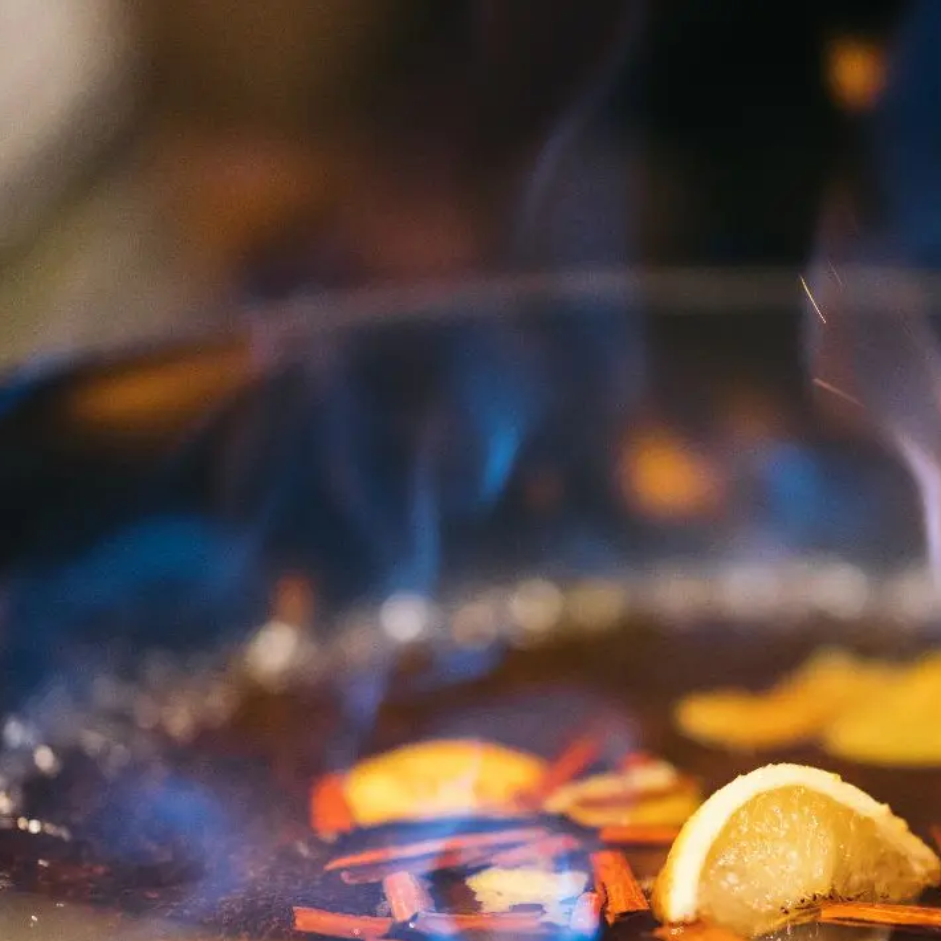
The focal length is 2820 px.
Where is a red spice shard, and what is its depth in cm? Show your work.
Pixel: (438, 850)
Endpoints: (321, 867), (546, 835)
Size in pixels = sqrt((546 - 321)^2 + (867 - 835)^2) = 227 px
True size: about 3.8 cm
Depth = focal length * true size / size in pixels = 2820 * 3.8 / 227 = 47.2 cm
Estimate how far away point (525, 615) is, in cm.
60.1
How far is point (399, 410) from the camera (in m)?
0.594
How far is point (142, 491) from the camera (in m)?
0.564
